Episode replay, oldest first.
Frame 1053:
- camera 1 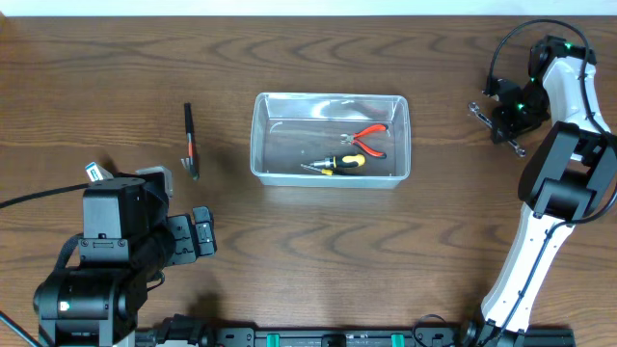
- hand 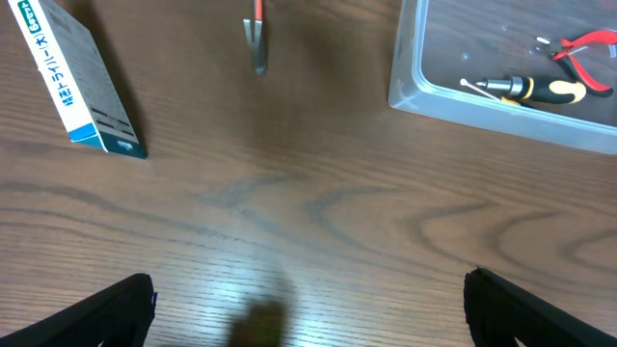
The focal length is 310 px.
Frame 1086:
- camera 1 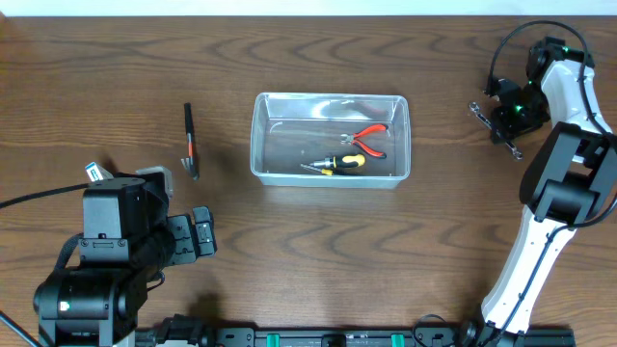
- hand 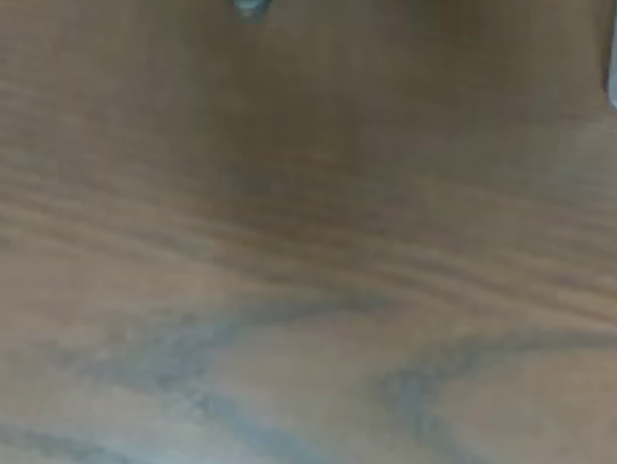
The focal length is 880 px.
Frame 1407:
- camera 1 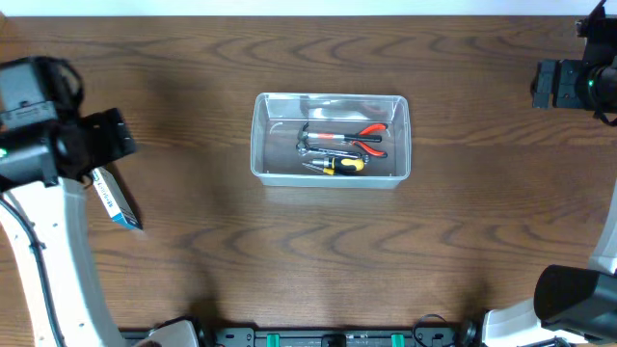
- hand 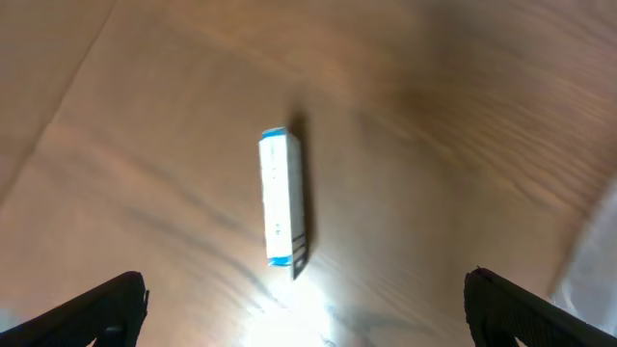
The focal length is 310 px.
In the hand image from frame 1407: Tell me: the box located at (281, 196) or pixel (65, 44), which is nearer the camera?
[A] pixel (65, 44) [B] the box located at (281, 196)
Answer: B
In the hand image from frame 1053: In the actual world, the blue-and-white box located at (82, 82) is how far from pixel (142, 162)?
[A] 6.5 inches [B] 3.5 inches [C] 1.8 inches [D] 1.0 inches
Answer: B
